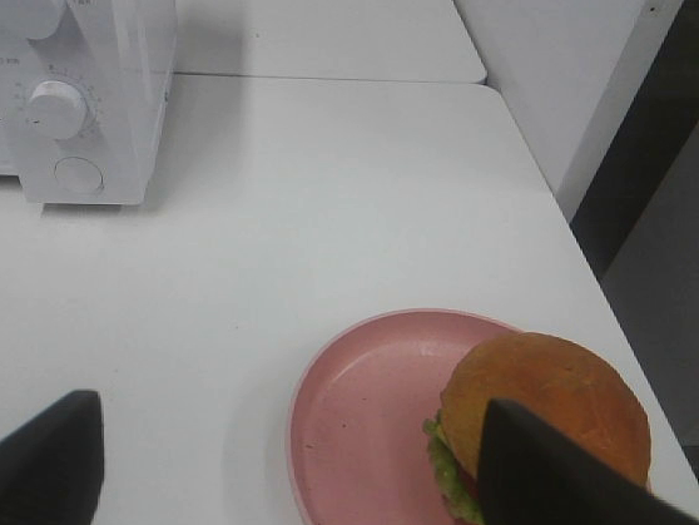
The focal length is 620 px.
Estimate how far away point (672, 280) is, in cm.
109.4
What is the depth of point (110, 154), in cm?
47.5
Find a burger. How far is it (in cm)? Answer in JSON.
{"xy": [566, 385], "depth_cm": 27.1}
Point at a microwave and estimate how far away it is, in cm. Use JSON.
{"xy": [43, 90], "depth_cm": 42.4}
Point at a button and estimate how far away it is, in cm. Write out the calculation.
Pixel: (77, 173)
Edge pixels: (55, 175), (102, 175)
Size in pixels = 102 - 55 = 47 px
True size: about 3.5 cm
Distance from the camera = focal length * true size / size in pixels = 620 * 3.5 / 47 = 46.2 cm
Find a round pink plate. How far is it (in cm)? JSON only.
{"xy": [377, 520], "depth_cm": 33.7}
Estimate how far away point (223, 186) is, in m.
0.55
